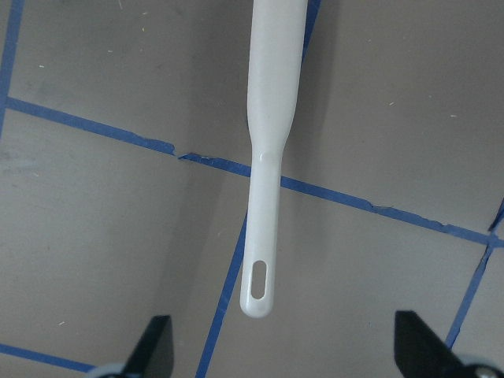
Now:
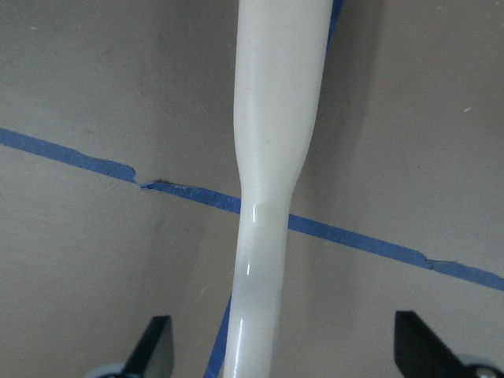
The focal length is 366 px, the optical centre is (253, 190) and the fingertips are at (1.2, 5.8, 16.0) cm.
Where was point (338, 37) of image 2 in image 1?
[308, 58]
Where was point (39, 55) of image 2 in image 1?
[113, 69]
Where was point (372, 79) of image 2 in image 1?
[330, 84]
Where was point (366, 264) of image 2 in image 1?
[332, 210]
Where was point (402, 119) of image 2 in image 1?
[351, 110]
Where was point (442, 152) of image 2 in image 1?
[377, 131]
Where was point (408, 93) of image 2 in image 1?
[353, 93]
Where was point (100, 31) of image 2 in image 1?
[154, 54]
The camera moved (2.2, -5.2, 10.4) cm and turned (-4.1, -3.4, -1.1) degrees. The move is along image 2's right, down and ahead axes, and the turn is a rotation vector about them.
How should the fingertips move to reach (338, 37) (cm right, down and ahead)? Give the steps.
Match in image 1: (308, 58)
Lens distortion: small
Corrected for the turn = (308, 58) rotated by (4.1, 3.4, 1.1) degrees = (335, 27)
Parallax in y = 27 - 37 = -10 px
Pixels from centre = 27 - 190 = -163 px
Depth = (focal length · move down - pixels from centre · move ahead) / parallax = (366 · (-5.2) - (-163) · 10.4) / (-10) = (-1903.2 - (-1695.2)) / (-10) = -208 / (-10) = 20.8 cm
Right of the camera = (x - centre x) · depth / focal length = (338 - 253) · 20.8 / 366 = 4.8 cm
Down from the camera = (y - centre y) · depth / focal length = (37 - 190) · 20.8 / 366 = -8.7 cm
From the fingertips = (right, down, depth) - fingertips = (4.8, -8.7, 20.8) - (1.2, 5.8, 16.0) = (3.6, -14.5, 4.8) cm
Between the fingers? no
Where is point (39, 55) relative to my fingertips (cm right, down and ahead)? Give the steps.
Match in image 1: (113, 69)
Lens distortion: small
Corrected for the turn = (113, 69) rotated by (4.1, 3.4, 1.1) degrees = (137, 40)
Parallax in x = 137 - 39 = 98 px
Pixels from centre = 137 - 253 = -116 px
Depth = (focal length · move right - pixels from centre · move ahead) / parallax = (366 · 2.2 - (-116) · 10.4) / 98 = (805.2 - (-1206.4)) / 98 = 2011.6 / 98 = 20.5 cm
Right of the camera = (x - centre x) · depth / focal length = (39 - 253) · 20.5 / 366 = -12.0 cm
Down from the camera = (y - centre y) · depth / focal length = (55 - 190) · 20.5 / 366 = -7.6 cm
From the fingertips = (right, down, depth) - fingertips = (-12.0, -7.6, 20.5) - (1.2, 5.8, 16.0) = (-13.2, -13.4, 4.5) cm
Between the fingers? no
